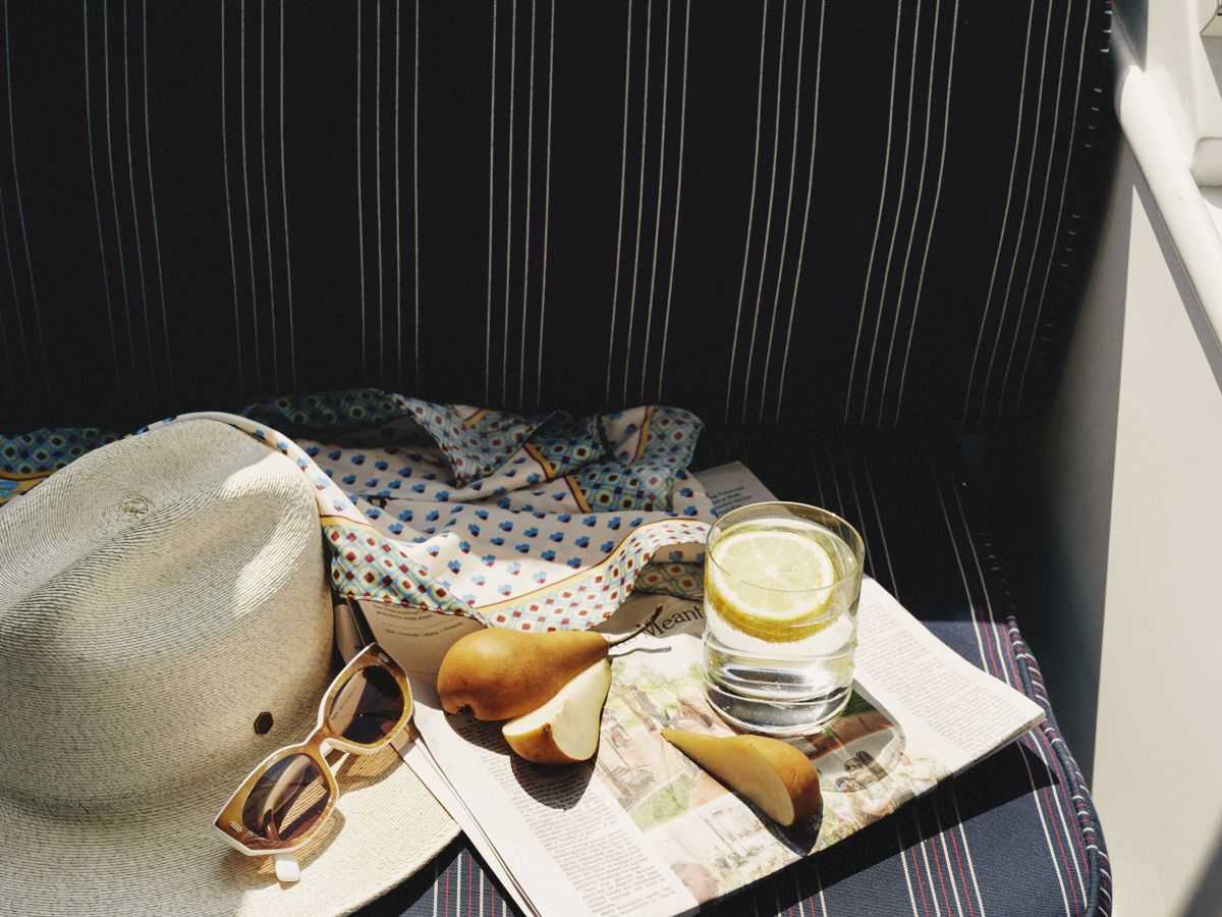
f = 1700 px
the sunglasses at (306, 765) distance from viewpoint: 83 centimeters
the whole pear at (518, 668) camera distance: 86 centimeters
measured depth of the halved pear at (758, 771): 83 centimeters
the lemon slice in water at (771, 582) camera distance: 85 centimeters
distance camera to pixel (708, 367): 107 centimeters
